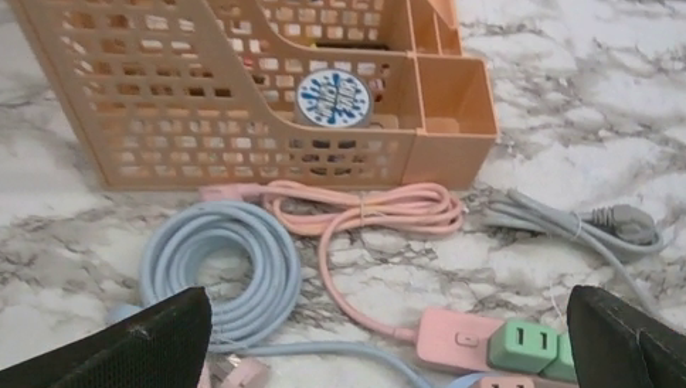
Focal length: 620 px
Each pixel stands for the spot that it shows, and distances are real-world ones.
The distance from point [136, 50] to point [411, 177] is 24.7cm.
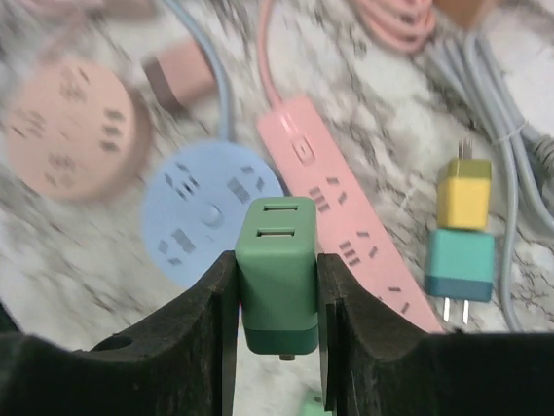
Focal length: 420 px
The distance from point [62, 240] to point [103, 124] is 10.5cm.
